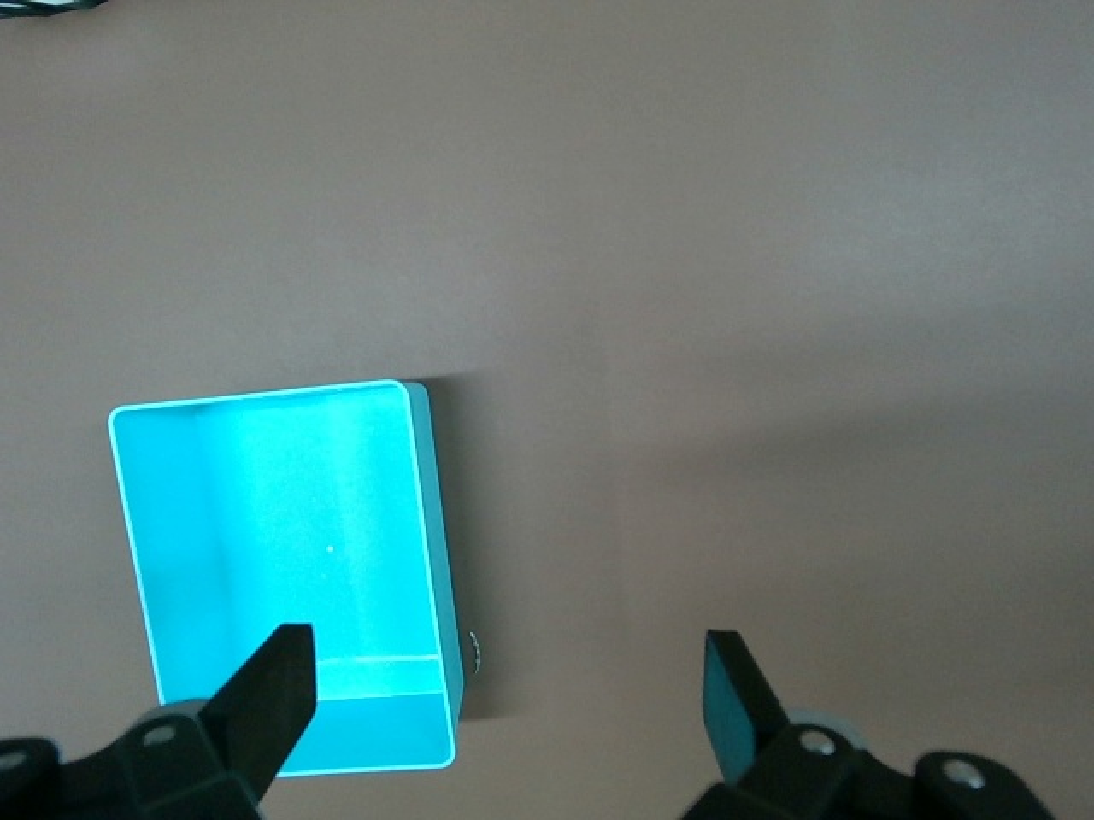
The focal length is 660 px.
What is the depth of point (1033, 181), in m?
0.56
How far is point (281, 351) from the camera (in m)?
0.61
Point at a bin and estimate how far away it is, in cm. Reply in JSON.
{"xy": [436, 547], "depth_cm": 57.6}
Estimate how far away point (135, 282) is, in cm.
60.3
